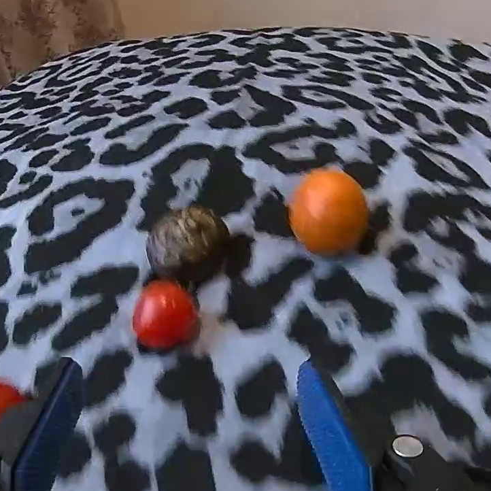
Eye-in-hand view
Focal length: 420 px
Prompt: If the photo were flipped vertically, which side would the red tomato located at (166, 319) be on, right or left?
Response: left

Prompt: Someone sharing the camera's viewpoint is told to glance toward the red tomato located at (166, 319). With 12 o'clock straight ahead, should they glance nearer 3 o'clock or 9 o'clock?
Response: 9 o'clock

